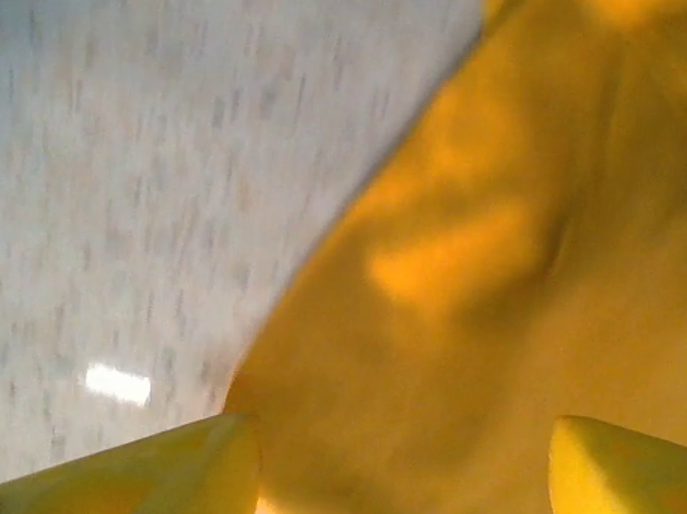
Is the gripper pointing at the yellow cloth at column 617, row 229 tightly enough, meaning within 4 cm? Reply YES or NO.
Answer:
NO.
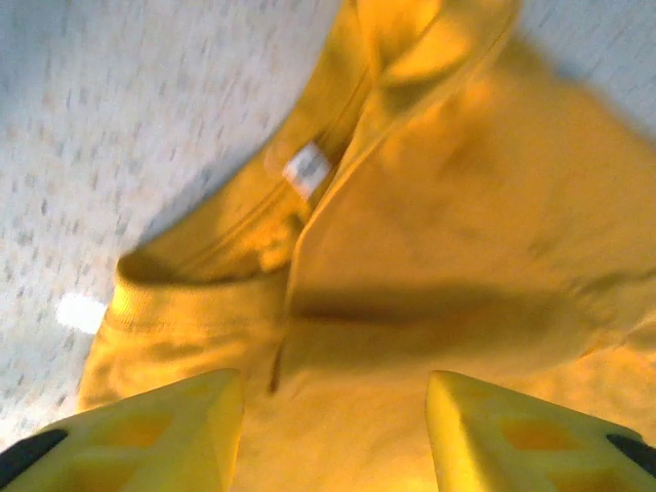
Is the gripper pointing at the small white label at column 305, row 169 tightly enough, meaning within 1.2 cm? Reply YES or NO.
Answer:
NO.
